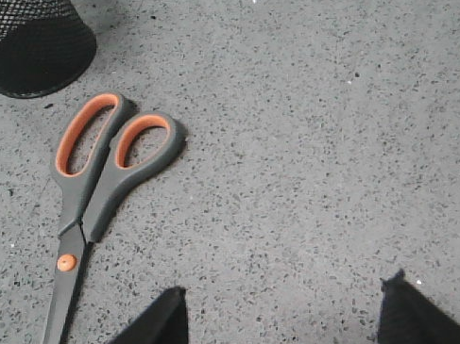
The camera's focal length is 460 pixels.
Q: Depth reading at the scissors?
A: Around 28.0 cm
Q: Does the scissors lie left or right of the jaws?
A: Left
